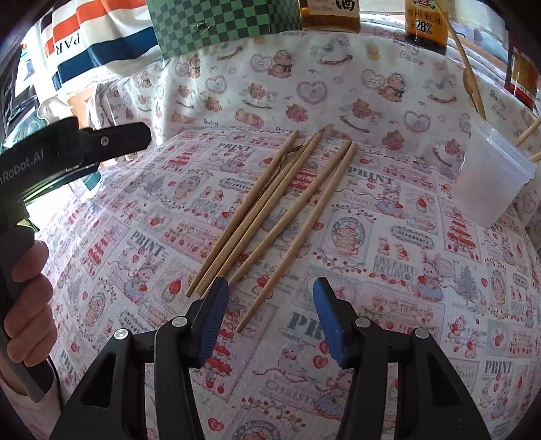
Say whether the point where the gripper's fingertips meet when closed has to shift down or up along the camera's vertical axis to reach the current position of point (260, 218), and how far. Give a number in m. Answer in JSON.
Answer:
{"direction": "up", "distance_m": 0.044}

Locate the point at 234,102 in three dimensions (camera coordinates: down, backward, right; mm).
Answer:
(-180, -254, -52)

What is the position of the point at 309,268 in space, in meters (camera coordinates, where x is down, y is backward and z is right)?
(0.029, -0.144, 0.028)

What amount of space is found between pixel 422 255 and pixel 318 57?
0.228 meters

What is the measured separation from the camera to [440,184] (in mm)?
184

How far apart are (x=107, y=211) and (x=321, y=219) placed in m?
0.268

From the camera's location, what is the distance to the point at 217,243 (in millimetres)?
158

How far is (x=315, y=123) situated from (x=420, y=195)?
0.516 ft

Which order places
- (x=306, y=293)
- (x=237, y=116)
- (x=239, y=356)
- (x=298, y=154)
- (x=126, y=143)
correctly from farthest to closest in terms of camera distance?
(x=237, y=116) → (x=298, y=154) → (x=306, y=293) → (x=239, y=356) → (x=126, y=143)

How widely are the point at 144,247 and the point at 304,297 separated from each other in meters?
0.150

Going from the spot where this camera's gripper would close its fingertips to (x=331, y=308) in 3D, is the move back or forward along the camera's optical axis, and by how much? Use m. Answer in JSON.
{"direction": "back", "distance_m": 0.043}

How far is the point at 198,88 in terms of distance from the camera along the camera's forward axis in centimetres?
24.6

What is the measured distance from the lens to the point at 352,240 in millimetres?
154

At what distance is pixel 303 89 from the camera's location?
0.675ft

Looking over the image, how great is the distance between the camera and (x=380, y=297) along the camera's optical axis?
0.123 metres

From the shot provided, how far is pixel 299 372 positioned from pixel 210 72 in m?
0.336

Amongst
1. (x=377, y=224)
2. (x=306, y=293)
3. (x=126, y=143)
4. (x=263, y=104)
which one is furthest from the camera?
(x=263, y=104)

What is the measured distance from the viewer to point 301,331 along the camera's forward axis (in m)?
0.118

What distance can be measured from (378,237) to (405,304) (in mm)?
59

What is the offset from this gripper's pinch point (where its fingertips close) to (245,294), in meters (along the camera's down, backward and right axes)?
(0.009, -0.008, -0.018)

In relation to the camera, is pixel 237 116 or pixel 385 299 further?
pixel 237 116

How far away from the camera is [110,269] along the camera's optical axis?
0.521ft

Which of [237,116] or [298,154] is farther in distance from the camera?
[237,116]

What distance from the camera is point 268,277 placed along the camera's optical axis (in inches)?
5.64

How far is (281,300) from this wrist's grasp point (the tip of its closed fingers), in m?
0.013

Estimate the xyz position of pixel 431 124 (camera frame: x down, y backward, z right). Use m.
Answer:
(-0.124, -0.169, 0.192)
